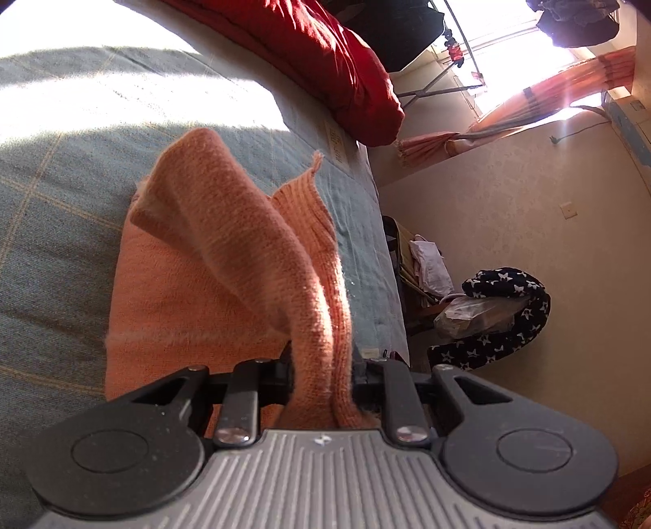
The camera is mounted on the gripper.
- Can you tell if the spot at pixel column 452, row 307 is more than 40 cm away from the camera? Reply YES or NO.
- YES
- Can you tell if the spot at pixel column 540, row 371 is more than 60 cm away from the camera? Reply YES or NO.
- YES
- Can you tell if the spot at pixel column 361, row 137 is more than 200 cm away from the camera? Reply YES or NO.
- NO
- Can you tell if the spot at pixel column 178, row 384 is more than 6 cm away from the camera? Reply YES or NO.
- YES
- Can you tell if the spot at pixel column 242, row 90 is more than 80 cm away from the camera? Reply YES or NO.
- NO
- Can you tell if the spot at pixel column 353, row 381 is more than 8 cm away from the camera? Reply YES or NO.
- YES
